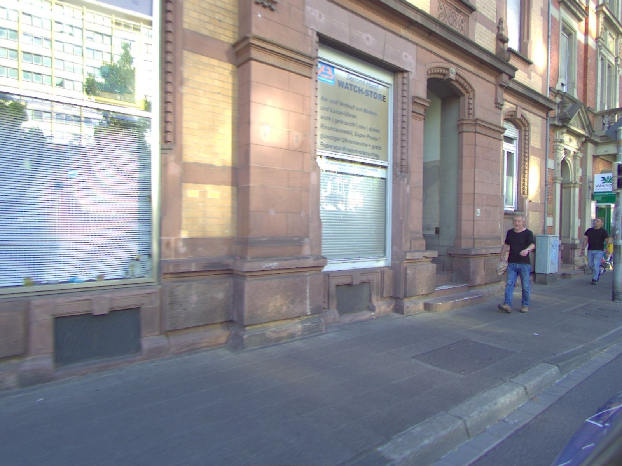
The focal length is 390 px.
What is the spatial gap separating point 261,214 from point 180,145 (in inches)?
46.9

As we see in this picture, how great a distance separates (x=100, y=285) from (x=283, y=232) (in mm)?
2139

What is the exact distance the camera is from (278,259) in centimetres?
463

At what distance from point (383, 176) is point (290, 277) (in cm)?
278

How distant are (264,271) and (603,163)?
14.9 meters

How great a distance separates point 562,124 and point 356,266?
30.1 feet

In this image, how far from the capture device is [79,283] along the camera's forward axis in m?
3.64

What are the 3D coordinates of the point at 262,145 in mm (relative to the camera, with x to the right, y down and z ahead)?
(-583, -1001, 4573)

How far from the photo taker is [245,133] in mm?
4584

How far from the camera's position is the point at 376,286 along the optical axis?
631cm

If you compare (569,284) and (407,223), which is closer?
(407,223)

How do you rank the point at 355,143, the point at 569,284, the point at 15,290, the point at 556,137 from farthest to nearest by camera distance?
1. the point at 556,137
2. the point at 569,284
3. the point at 355,143
4. the point at 15,290

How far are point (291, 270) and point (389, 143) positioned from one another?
2975mm

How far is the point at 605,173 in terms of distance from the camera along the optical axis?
1301 centimetres

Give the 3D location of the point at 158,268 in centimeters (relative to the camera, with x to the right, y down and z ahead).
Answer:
(-167, 37, 412)

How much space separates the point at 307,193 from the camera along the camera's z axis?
5070 mm

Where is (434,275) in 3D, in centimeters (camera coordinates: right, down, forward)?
(215, 71, 692)

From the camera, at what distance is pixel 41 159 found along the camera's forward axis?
363 cm

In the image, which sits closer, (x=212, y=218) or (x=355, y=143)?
(x=212, y=218)

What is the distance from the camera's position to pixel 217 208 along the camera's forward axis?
4.52m

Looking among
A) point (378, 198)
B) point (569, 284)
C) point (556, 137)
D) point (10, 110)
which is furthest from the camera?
point (556, 137)

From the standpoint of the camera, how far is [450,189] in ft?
27.2

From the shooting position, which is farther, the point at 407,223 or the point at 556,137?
the point at 556,137
